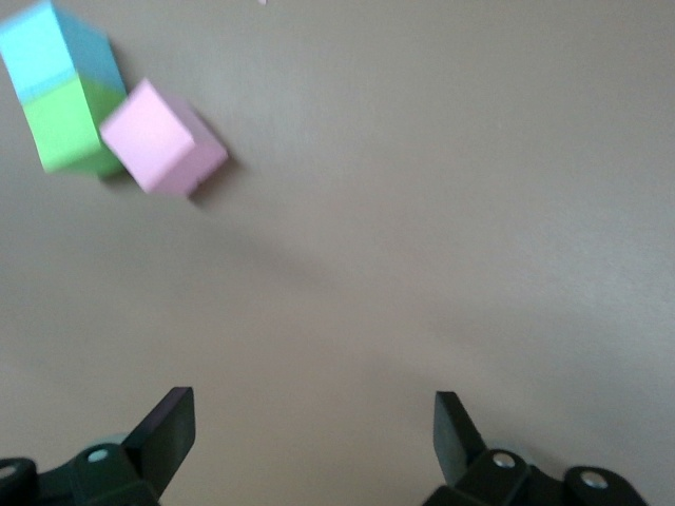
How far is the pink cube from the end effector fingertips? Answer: 26.5 cm
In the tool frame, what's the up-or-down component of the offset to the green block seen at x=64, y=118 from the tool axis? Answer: up: 16.2 cm
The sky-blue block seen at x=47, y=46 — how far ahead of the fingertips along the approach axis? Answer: 18.6 cm
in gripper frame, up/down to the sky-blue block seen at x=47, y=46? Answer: up: 21.9 cm
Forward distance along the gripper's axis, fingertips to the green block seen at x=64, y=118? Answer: 18.6 cm
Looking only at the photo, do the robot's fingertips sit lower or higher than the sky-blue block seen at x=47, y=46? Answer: lower
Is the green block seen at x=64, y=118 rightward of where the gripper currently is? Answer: no
